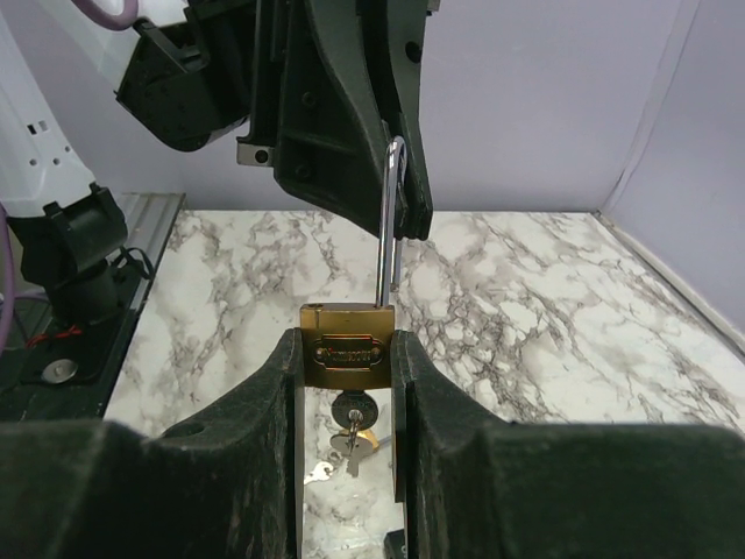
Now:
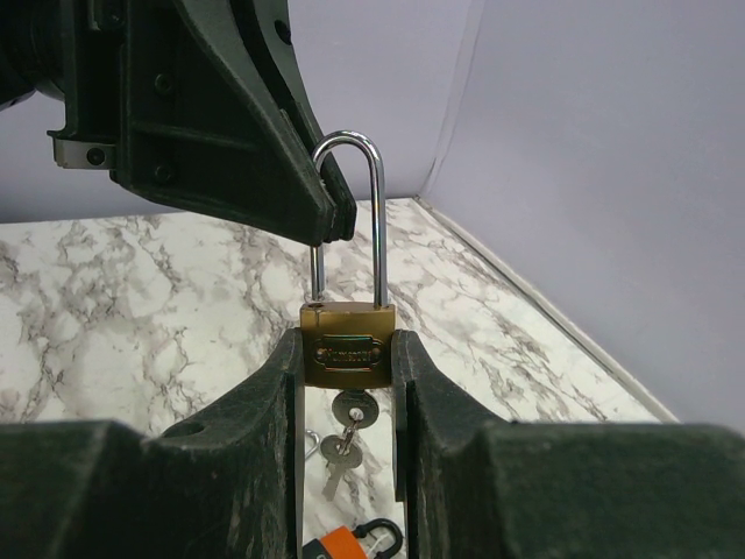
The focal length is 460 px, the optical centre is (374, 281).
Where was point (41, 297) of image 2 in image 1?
[229, 269]
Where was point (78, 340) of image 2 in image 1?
[248, 307]
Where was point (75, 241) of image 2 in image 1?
[263, 228]
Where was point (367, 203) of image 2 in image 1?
[537, 215]
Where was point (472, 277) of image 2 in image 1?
[648, 304]
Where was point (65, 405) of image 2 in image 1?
[228, 357]
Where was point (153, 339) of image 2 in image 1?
hidden
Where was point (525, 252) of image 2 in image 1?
[727, 282]
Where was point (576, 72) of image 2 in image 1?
out of view
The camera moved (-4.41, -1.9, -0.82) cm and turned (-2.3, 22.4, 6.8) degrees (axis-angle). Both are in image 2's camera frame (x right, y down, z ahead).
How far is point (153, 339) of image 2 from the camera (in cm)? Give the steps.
In image 1: hidden, so can't triangulate
Estimated depth ≈ 48.0 cm
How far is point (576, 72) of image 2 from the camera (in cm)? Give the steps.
In image 1: out of view, so can't triangulate
Estimated depth ≈ 63.3 cm
